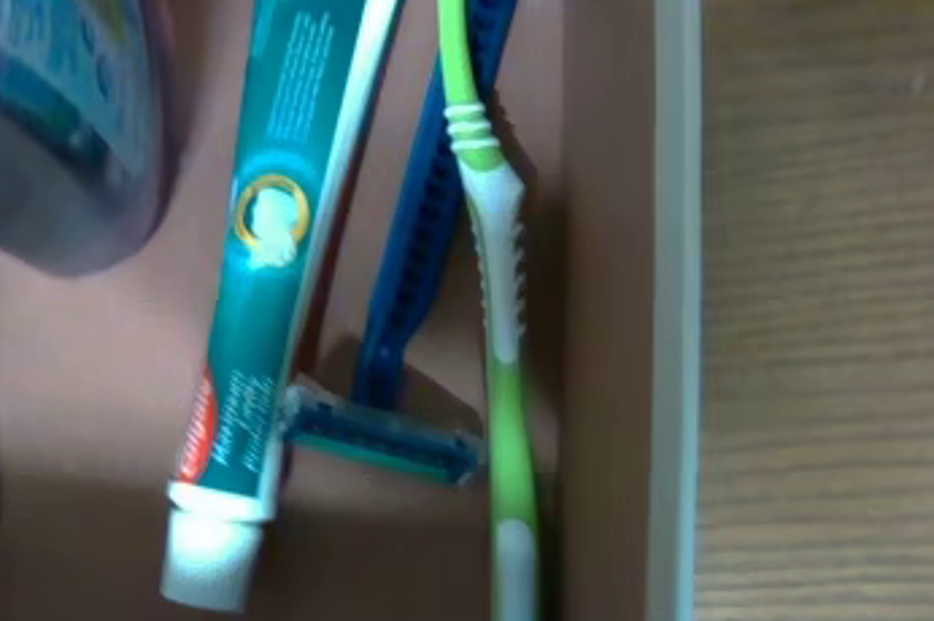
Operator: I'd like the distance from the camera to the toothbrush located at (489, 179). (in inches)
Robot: 7.1 inches.
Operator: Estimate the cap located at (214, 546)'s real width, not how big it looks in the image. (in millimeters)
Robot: 17 millimeters.
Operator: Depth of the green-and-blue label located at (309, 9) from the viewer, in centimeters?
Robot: 17.3 centimeters.
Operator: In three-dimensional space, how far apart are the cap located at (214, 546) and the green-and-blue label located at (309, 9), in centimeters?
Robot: 10.7 centimeters.
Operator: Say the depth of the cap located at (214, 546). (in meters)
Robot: 0.169 meters.
